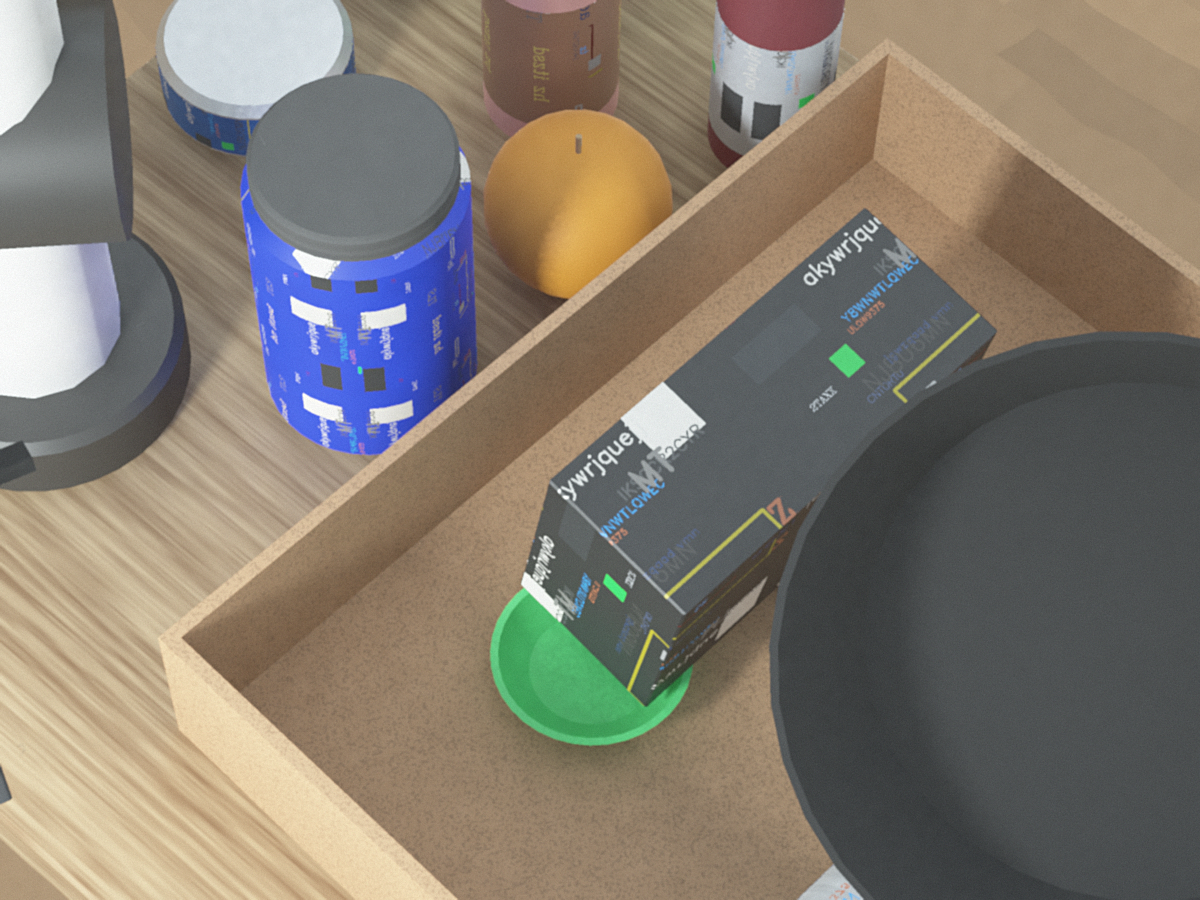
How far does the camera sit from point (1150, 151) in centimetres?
246.8

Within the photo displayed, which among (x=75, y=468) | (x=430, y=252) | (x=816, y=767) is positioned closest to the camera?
(x=816, y=767)

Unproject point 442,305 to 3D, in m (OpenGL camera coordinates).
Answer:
(-0.061, 0.056, -1.190)

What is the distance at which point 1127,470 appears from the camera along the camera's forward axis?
103.7 cm

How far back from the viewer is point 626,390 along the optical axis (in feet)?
4.19

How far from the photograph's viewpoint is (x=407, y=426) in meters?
1.24

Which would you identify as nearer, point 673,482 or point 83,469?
point 673,482

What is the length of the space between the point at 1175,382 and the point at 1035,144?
147.4cm

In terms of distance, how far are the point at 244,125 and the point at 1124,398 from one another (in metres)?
0.45

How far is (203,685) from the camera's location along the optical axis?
1127 mm

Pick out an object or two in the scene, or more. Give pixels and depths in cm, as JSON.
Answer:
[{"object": "jar", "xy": [360, 258], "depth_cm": 114.4}]

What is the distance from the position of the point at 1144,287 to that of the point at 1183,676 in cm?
24.6

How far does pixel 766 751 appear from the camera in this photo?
119.1 cm

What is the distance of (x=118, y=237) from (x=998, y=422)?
332 mm

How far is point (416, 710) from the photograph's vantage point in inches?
47.17

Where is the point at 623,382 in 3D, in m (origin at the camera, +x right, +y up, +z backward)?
(0.010, 0.028, -1.279)

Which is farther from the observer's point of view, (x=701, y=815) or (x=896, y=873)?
(x=701, y=815)

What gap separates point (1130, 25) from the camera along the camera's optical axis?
253.6 cm
